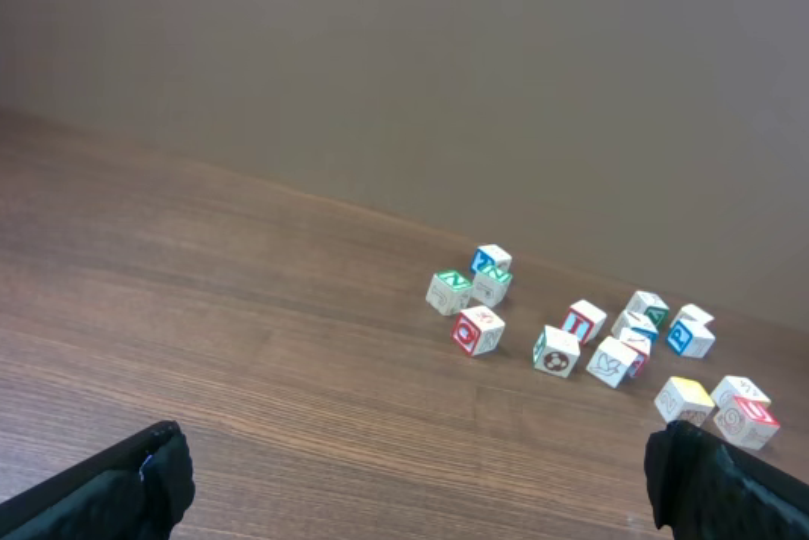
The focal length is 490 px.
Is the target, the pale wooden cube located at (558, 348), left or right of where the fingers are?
Right, that's it.

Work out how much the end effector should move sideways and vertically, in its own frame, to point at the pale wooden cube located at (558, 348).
It's 4.4 inches right and 6.6 inches down in the gripper's frame.

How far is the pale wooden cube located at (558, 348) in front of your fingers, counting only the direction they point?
10.9 inches forward.

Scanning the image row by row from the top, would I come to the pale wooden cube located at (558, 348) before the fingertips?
Yes.

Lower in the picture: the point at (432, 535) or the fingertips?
In the picture, the point at (432, 535) appears lower than the fingertips.

